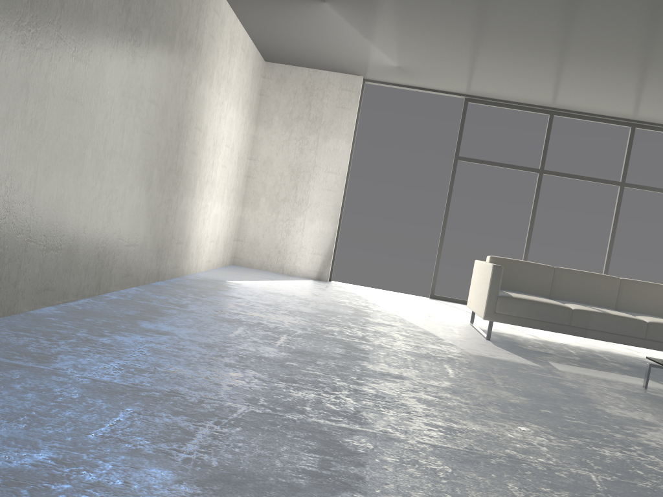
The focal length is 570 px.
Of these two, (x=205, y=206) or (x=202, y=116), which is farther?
(x=205, y=206)

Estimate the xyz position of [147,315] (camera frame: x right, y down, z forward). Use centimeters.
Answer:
(-105, 38, 327)

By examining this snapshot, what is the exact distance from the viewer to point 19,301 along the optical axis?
2.79 m

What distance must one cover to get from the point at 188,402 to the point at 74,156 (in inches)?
68.1

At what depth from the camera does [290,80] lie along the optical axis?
692cm

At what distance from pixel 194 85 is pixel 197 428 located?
11.6 ft

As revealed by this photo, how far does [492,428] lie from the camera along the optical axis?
7.41 feet

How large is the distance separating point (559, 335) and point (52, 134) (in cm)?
470

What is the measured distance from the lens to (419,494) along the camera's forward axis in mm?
1561

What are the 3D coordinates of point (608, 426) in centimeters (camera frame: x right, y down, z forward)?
(124, 80, 258)

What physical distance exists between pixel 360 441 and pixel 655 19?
3832 mm

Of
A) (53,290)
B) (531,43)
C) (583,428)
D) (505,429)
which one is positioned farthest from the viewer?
(531,43)

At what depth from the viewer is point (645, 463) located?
7.03 ft

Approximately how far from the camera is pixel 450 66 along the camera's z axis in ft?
19.4

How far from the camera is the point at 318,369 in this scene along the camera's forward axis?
2704 mm

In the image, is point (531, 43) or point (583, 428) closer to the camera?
point (583, 428)

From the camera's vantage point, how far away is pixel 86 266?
340cm

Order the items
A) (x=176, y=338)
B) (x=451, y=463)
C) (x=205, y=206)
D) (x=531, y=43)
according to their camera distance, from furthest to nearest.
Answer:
(x=205, y=206) → (x=531, y=43) → (x=176, y=338) → (x=451, y=463)

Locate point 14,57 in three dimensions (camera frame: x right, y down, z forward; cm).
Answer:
(-135, -82, 245)

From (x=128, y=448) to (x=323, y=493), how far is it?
537 mm

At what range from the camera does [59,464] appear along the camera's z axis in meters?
1.39

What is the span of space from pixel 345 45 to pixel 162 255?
285 centimetres

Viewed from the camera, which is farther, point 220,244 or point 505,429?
point 220,244
